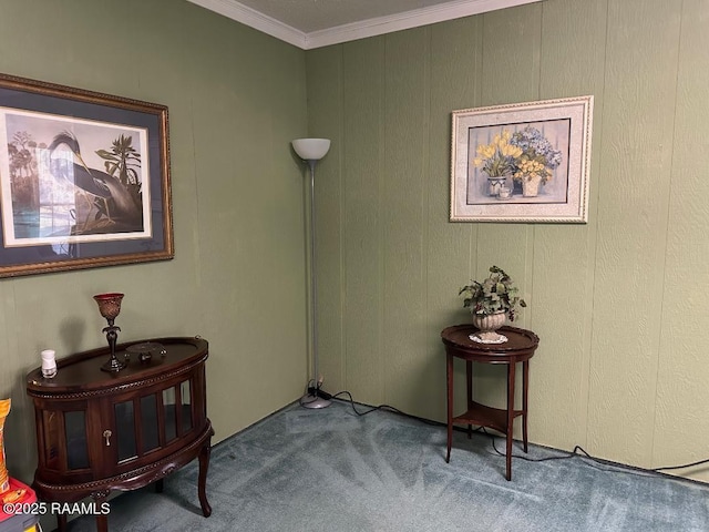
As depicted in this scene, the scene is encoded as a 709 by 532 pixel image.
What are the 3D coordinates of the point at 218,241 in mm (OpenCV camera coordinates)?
(-773, -142, 2859)

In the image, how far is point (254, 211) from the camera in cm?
308

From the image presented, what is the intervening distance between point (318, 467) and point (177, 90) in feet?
6.90

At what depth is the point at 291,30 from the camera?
326 centimetres

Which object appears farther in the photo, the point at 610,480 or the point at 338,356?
the point at 338,356

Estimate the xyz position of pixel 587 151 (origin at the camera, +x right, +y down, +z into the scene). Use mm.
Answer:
(1204, -592, 2592)

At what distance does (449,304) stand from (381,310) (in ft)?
1.58

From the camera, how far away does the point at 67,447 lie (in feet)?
5.98

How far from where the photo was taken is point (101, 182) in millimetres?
2250

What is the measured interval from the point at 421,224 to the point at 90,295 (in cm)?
187

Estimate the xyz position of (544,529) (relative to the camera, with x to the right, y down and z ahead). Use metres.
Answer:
(0.81, 1.12, 2.13)

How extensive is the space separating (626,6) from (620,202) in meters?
0.95

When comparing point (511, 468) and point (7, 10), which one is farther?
point (511, 468)

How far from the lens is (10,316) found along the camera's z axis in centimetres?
198

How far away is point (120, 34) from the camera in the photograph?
7.55 ft

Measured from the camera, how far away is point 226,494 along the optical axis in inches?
95.2

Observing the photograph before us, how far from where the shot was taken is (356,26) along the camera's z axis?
10.5 feet

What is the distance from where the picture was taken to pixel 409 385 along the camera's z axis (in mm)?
3289

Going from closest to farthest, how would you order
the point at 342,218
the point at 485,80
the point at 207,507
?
1. the point at 207,507
2. the point at 485,80
3. the point at 342,218

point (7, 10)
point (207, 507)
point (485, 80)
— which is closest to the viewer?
point (7, 10)

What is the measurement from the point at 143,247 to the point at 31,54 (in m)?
0.91

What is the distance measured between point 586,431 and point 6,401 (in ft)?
8.85

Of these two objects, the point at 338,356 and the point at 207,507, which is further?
the point at 338,356
